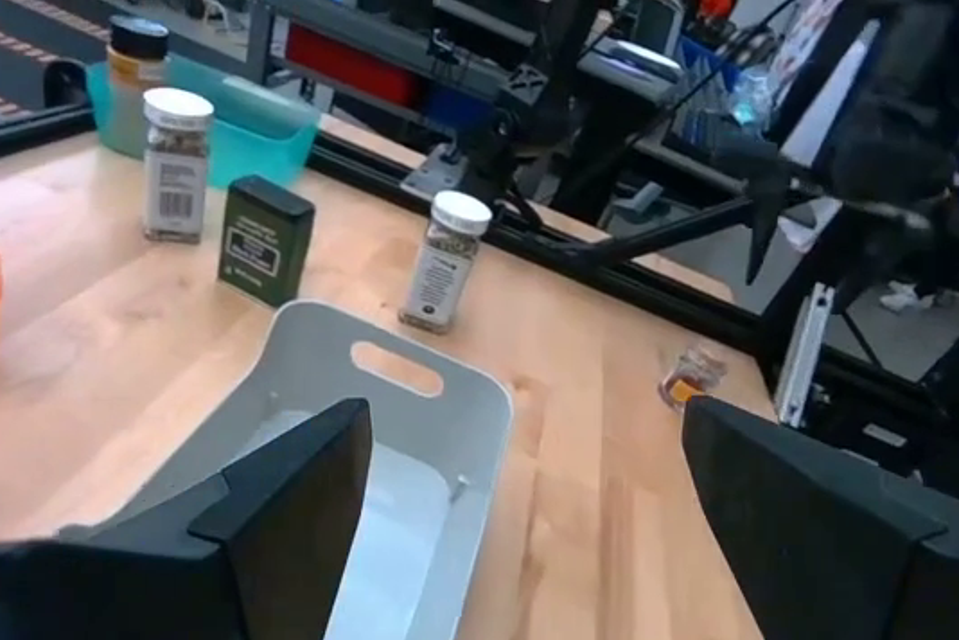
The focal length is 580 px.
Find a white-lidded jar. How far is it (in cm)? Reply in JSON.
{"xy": [180, 112], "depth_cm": 40.4}
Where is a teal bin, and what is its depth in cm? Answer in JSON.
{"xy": [243, 133], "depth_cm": 51.1}
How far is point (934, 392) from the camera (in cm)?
66.7
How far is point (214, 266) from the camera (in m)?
0.456
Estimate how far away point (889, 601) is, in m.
0.060
